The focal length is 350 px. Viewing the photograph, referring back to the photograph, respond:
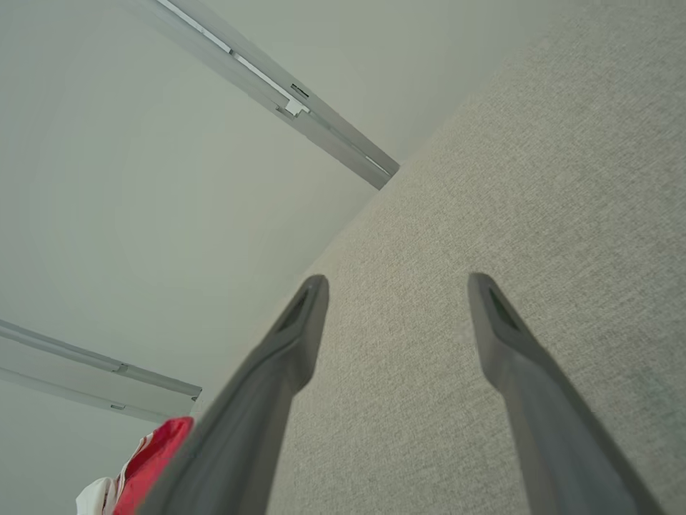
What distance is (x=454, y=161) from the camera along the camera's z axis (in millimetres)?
307

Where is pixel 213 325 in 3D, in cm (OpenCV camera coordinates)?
(-36.2, 19.1, 104.2)

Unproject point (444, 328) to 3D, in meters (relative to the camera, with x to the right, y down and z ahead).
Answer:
(0.063, 0.045, 0.215)

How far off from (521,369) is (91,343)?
128.5cm

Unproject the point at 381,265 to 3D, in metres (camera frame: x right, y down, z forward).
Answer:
(0.036, 0.008, 0.316)

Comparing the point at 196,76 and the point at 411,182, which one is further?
the point at 196,76

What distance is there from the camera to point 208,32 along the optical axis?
59.9 centimetres

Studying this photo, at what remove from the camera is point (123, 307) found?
39.15 inches

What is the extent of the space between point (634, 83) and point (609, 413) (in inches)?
7.28

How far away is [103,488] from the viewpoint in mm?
505

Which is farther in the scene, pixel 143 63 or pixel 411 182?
pixel 143 63

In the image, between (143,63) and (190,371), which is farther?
(190,371)

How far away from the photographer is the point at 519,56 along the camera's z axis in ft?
1.058

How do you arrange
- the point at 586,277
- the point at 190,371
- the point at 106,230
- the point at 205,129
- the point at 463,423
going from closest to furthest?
the point at 586,277, the point at 463,423, the point at 205,129, the point at 106,230, the point at 190,371

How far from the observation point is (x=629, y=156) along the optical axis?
6.46 inches

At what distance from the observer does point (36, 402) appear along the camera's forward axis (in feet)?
3.364

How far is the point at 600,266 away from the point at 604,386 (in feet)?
0.180

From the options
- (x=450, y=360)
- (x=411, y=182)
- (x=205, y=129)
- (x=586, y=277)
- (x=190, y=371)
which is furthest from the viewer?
(x=190, y=371)

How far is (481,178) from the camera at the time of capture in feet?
0.844

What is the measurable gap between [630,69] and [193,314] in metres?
1.043

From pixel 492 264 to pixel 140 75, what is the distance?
686 mm

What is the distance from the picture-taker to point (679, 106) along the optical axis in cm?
15.3

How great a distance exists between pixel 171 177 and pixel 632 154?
2.561ft
